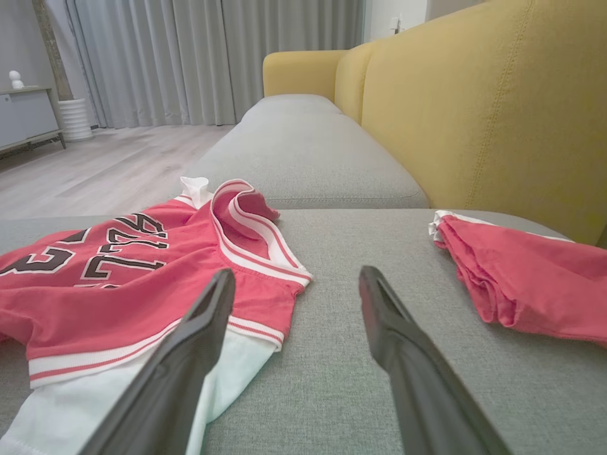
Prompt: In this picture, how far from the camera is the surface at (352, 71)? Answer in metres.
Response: 1.798 metres

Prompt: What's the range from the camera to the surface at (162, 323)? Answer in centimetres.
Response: 21.8 centimetres

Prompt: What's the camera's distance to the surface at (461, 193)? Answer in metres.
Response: 0.592 metres

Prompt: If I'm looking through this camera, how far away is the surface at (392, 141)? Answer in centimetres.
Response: 98.6 centimetres

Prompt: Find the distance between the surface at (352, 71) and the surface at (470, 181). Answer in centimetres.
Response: 145.2 centimetres

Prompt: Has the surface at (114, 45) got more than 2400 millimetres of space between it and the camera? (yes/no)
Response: Yes

